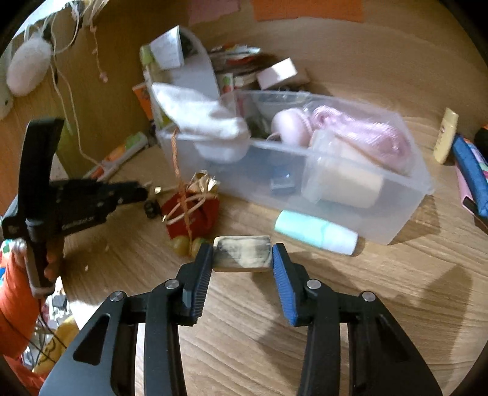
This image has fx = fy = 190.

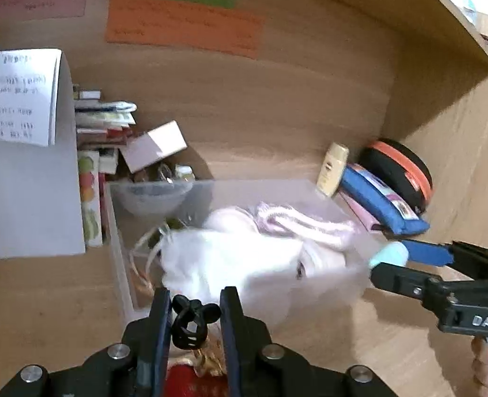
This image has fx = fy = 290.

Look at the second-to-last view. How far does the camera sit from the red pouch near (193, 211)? 0.163 m
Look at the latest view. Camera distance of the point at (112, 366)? 0.060 m
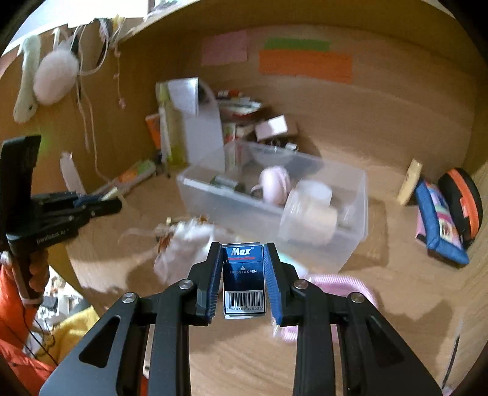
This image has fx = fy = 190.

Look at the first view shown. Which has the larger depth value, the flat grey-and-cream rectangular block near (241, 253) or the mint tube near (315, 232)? the mint tube
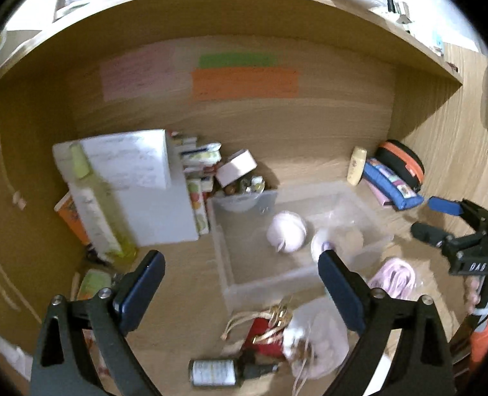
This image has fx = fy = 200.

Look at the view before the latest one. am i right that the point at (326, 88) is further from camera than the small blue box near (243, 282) yes
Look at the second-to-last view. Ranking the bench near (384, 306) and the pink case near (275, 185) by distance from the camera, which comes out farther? the pink case
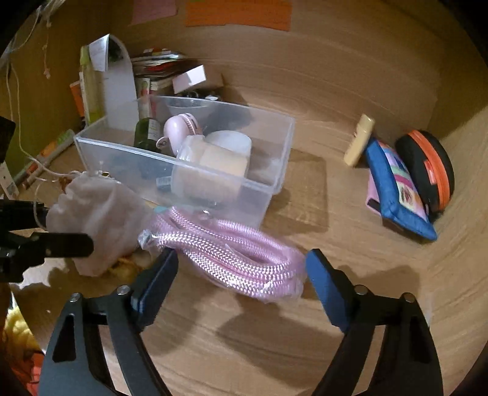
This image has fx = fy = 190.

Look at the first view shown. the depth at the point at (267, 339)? 0.101 m
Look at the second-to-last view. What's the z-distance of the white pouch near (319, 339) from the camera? 0.142 m
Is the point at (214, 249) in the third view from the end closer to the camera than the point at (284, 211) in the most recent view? yes
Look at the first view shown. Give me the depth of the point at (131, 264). 0.160 m
